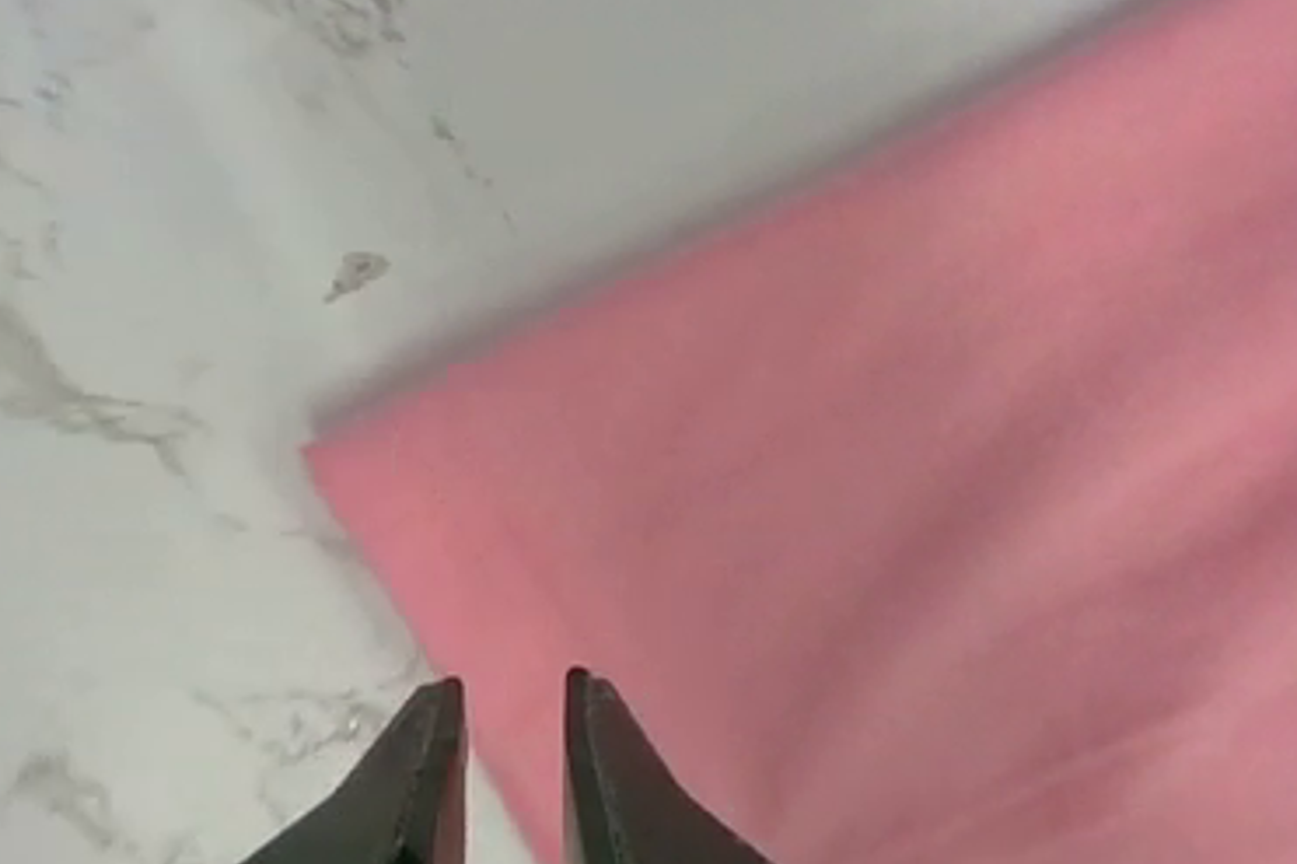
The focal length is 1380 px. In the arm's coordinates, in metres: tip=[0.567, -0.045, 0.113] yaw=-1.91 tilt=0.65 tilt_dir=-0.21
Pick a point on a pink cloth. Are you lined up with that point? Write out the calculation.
Pink cloth: pixel (1081, 522)
Where the gripper would land if lowered straight down: (564, 524)
Error right in the image ~ 0.086 m
Error up in the image ~ 0.002 m
Image right, in the arm's axes = (cos(yaw), sin(yaw)) = (cos(-1.91), sin(-1.91)) = (-0.333, -0.943)
Image up, in the arm's axes = (-sin(yaw), cos(yaw)) = (0.943, -0.333)
Move = error right * image right + error up * image up = 0.086 * (-0.333, -0.943) + 0.002 * (0.943, -0.333) = (-0.027, -0.082) m
Target = tip + move = (0.567, -0.045) + (-0.027, -0.082) = (0.540, -0.127) m
Distance to move = sqrt((-0.027)**2 + (-0.082)**2) = 0.086 m
Lined up (within 0.02 m)? 0.086 >= 0.02, so no
